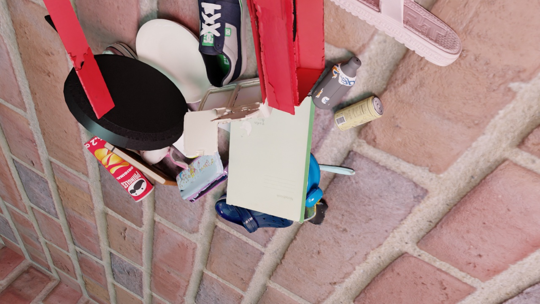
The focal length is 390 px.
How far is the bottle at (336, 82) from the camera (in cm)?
65.5
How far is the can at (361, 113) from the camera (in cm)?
67.8
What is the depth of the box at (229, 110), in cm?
68.4
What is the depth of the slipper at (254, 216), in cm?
96.6
